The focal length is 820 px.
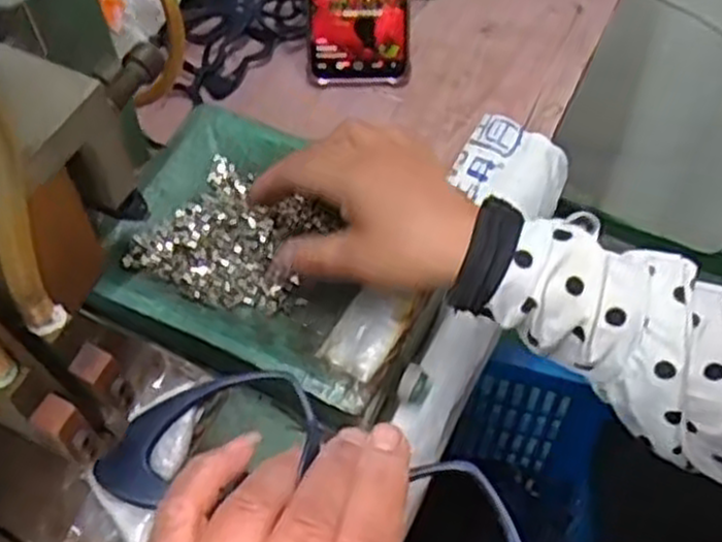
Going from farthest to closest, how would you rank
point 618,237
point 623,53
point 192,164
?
point 618,237 → point 623,53 → point 192,164

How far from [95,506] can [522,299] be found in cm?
21.5

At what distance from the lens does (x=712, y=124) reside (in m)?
1.157

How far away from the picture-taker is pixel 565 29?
675 millimetres

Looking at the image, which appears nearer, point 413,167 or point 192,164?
point 413,167

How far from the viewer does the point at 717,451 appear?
0.420 m

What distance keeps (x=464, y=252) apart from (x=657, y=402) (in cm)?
11.3

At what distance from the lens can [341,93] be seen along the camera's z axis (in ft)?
2.050

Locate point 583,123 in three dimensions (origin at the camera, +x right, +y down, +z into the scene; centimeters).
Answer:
(34.3, -23.0, 128.0)

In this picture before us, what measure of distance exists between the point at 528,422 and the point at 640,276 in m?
0.616

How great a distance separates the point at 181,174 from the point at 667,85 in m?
0.833

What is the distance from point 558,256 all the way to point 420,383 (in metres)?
0.131

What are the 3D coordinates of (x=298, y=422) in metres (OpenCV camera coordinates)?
(-0.034, 0.081, 0.447)

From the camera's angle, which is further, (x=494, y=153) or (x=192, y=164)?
(x=494, y=153)

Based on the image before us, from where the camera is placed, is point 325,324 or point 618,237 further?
point 618,237

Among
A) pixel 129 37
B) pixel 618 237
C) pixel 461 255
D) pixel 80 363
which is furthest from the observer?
pixel 618 237

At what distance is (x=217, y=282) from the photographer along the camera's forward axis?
1.514 ft

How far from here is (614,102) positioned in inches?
47.39

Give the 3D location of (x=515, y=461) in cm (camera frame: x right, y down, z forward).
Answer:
(18.7, 23.2, 103.9)

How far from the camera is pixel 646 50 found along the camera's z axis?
107.2 centimetres

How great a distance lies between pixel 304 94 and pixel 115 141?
417 millimetres

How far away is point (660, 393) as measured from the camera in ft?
1.302

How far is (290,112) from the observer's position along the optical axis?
0.635m
